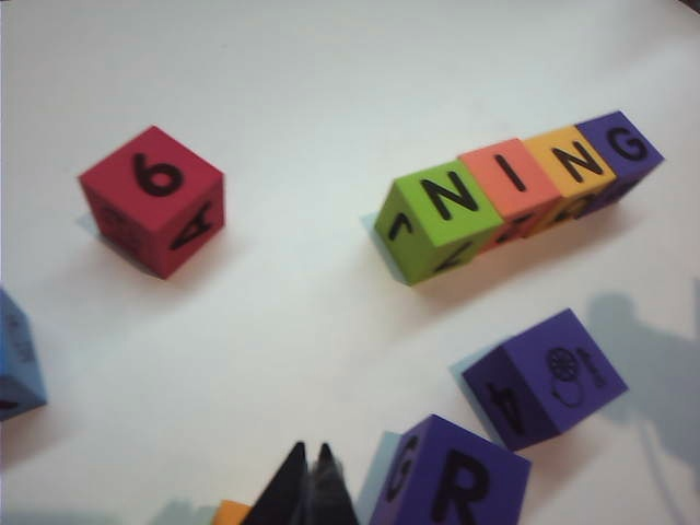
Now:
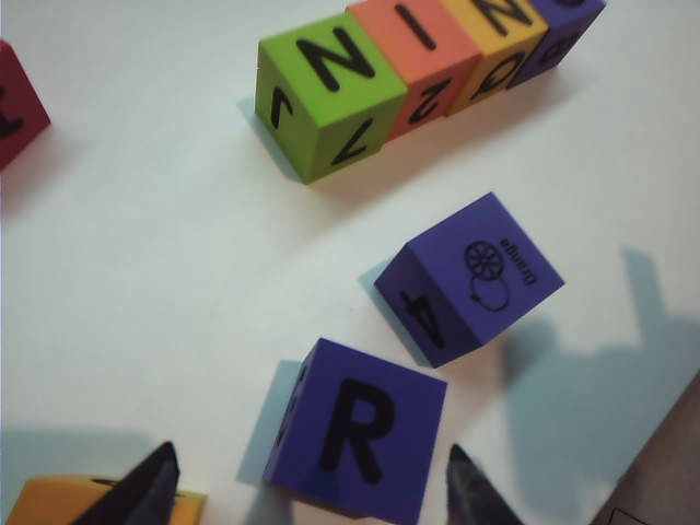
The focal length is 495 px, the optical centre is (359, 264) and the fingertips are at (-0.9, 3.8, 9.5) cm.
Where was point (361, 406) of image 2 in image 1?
[464, 474]
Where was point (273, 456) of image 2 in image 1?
[386, 509]
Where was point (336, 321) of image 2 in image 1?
[430, 402]
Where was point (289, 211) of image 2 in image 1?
[396, 307]
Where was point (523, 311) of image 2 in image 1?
[593, 409]
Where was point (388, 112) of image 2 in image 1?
[485, 236]
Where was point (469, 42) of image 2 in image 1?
[552, 186]
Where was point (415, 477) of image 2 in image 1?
out of view
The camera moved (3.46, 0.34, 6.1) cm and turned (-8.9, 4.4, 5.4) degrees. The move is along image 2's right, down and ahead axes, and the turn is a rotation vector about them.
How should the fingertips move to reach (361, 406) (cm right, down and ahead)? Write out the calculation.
In image 1: (464, 474)
Lens distortion: small
Without the rotation = (464, 474) rotated by (8.9, -4.4, -5.4) degrees = (435, 378)
Shift in x = 435 − 361 = 74 px
Pixels from centre = 435 − 359 = 76 px
Depth = (focal length × move right − pixels from centre × move ahead) ÷ shift = (495 × 3.46 − 76 × 6.1) ÷ 74 = (1712.7 − 463.6) ÷ 74 = 1249.1 ÷ 74 = 16.9 cm
Right of the camera = (x − centre x) × depth ÷ focal length = (361 − 359) × 16.9 ÷ 495 = 0.1 cm
Down from the camera = (y − centre y) × depth ÷ focal length = (406 − 264) × 16.9 ÷ 495 = 4.8 cm
Offset = (right, down, depth) − fingertips = (0.1, 4.8, 16.9) − (-0.9, 3.8, 9.5) = (1.0, 1.0, 7.4) cm
Between the fingers? no
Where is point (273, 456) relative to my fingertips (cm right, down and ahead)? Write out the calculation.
In image 1: (386, 509)
Lens distortion: small
Without the rotation = (386, 509) rotated by (8.9, -4.4, -5.4) degrees = (365, 417)
Shift in x = 365 − 273 = 92 px
Pixels from centre = 365 − 359 = 6 px
Depth = (focal length × move right − pixels from centre × move ahead) ÷ shift = (495 × 3.46 − 6 × 6.1) ÷ 92 = (1712.7 − 36.6) ÷ 92 = 1676.1 ÷ 92 = 18.2 cm
Right of the camera = (x − centre x) × depth ÷ focal length = (273 − 359) × 18.2 ÷ 495 = -3.2 cm
Down from the camera = (y − centre y) × depth ÷ focal length = (456 − 264) × 18.2 ÷ 495 = 7.1 cm
Offset = (right, down, depth) − fingertips = (-3.2, 7.1, 18.2) − (-0.9, 3.8, 9.5) = (-2.3, 3.3, 8.7) cm
Between the fingers? no
